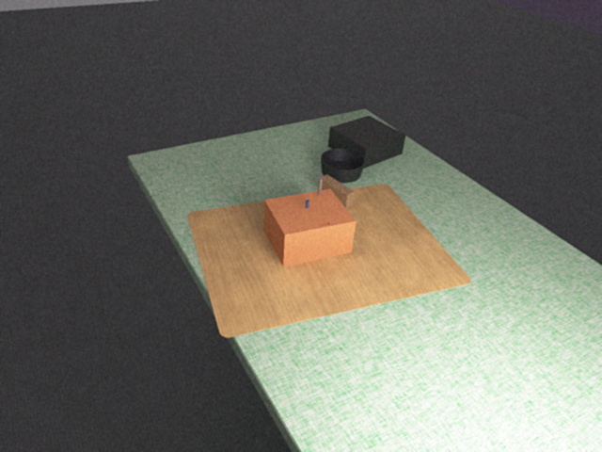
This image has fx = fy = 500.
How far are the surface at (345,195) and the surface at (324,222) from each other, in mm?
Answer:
155
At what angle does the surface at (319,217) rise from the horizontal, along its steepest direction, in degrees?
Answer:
1
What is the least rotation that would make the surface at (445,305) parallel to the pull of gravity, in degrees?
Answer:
90
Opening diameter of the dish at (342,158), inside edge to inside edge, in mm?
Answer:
90
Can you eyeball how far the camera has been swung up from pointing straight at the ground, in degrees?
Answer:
53
